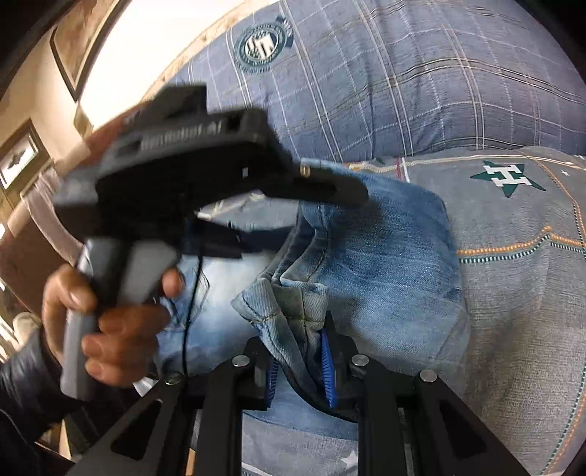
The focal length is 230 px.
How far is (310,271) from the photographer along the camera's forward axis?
142mm

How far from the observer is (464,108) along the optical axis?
0.857 feet

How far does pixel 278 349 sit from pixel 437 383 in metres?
0.071

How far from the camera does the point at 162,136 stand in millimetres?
77

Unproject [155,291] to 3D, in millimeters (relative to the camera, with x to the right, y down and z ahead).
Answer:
(-81, 19, 111)

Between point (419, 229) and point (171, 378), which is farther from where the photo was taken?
point (419, 229)

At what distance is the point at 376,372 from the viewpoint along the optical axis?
7.3 cm

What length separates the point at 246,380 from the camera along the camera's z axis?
74mm

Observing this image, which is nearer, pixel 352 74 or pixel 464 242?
pixel 464 242

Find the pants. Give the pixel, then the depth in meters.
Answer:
(385, 256), 0.136 meters

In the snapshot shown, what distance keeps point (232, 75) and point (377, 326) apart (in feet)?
1.973

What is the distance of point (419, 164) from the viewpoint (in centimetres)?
27.8

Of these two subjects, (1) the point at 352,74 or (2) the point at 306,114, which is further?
(2) the point at 306,114

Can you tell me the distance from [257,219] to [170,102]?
272 millimetres

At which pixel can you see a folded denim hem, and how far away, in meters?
(289, 308), 0.118 meters

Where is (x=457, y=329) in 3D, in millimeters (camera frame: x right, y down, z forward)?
(106, 48, 116)

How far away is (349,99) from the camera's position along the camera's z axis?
353mm

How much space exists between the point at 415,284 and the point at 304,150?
0.420 metres

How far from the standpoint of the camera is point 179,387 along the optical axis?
0.063 metres
